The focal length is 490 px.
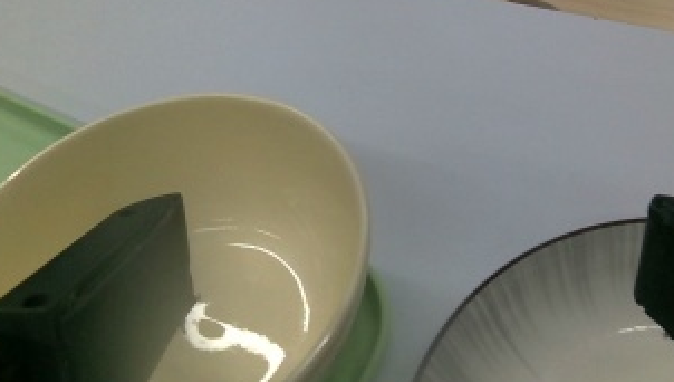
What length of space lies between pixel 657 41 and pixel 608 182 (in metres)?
0.114

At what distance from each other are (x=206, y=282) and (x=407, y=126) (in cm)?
11.9

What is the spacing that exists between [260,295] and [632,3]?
31.5 cm

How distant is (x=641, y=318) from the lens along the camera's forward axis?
0.154m

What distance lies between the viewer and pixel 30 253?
0.162 m

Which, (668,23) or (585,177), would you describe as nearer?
(585,177)

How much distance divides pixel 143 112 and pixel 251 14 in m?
0.186

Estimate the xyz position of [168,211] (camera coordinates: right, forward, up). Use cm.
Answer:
(-2.8, 8.2, -0.3)

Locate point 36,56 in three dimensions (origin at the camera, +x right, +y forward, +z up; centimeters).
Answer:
(-20.3, 33.9, 9.1)

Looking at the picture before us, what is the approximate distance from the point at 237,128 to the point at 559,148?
5.65 inches

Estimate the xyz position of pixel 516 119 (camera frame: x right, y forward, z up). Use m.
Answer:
(0.088, 0.232, 0.035)

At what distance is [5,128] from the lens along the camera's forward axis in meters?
0.282

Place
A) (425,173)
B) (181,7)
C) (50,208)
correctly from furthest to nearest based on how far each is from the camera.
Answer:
(181,7), (425,173), (50,208)

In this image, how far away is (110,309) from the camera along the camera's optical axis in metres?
0.067

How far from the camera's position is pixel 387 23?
11.91 inches

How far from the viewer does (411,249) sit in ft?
0.641

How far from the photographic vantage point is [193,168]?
185mm

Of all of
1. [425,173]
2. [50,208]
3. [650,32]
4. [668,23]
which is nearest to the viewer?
[50,208]

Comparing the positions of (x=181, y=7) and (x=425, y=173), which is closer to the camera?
(x=425, y=173)

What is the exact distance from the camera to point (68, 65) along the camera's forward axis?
0.324m

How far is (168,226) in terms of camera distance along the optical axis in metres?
0.081

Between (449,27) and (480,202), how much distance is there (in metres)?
0.134

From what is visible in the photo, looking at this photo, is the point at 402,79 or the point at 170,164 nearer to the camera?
the point at 170,164
